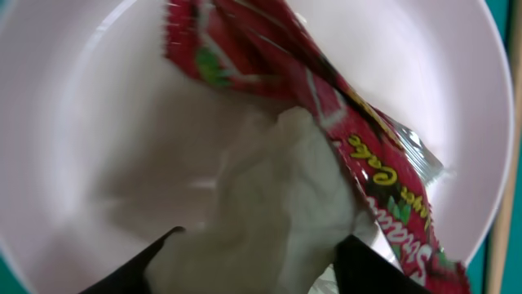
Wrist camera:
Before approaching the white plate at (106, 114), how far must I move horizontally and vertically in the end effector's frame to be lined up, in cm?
The alignment correction needed for the white plate at (106, 114) in gripper coordinates is 5.7 cm to the left and 4.0 cm up.

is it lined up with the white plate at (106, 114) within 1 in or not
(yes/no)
no

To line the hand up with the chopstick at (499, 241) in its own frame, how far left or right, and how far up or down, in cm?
In gripper coordinates, pointing the fingers straight at the chopstick at (499, 241) calls for a shift of 12.2 cm to the right and 2.9 cm down.

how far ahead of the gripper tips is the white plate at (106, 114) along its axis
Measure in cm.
Still 2.3 cm.

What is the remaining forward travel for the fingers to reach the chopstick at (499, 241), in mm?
The chopstick at (499, 241) is 29 mm ahead.

